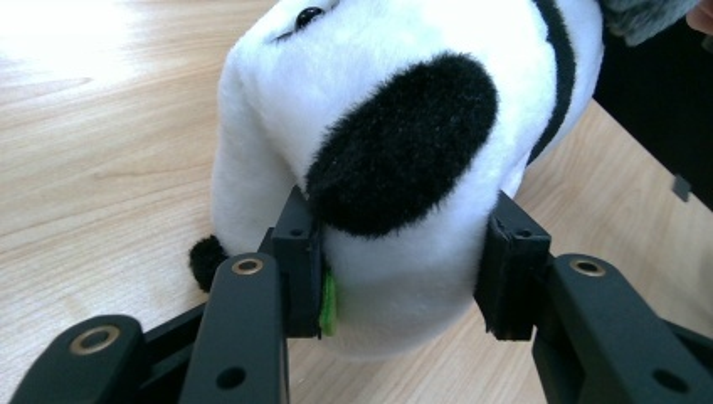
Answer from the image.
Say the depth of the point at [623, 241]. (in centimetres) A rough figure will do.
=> 33 cm.
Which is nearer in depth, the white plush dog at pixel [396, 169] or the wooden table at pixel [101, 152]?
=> The white plush dog.
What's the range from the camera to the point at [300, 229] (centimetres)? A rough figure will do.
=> 8 cm.
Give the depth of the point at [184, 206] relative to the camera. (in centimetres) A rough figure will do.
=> 18 cm.
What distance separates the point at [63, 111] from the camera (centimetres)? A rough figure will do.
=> 18 cm.
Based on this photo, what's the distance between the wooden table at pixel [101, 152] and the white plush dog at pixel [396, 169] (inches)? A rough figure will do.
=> 6 in.
